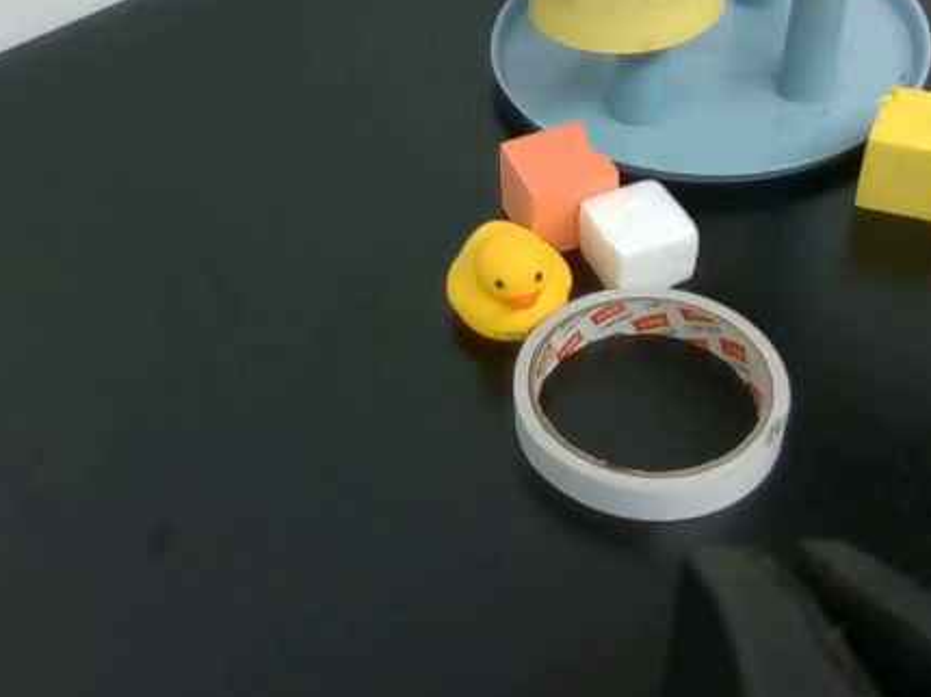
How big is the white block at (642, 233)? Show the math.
True size ≈ 4.3 cm
Opposite edges: (581, 233), (696, 233)
Size in pixels = 696 - 581 = 115 px
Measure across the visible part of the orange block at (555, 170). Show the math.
True size ≈ 4.7 cm
Opposite edges: (520, 223), (583, 130)
Size in pixels = sqrt((583 - 520)^2 + (223 - 130)^2) = 112 px
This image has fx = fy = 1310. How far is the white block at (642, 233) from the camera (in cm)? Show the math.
Depth = focal length * true size / size in pixels = 1310 * 4.3 / 115 = 49.0 cm
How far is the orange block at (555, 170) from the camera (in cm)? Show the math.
Depth = focal length * true size / size in pixels = 1310 * 4.7 / 112 = 55.0 cm
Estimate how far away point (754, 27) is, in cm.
60.7
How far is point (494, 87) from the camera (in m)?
0.617
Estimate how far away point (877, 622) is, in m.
0.098
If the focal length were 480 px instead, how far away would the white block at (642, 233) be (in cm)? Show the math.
Depth = focal length * true size / size in pixels = 480 * 4.3 / 115 = 17.9 cm
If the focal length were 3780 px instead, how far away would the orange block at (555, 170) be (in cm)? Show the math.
Depth = focal length * true size / size in pixels = 3780 * 4.7 / 112 = 158.6 cm
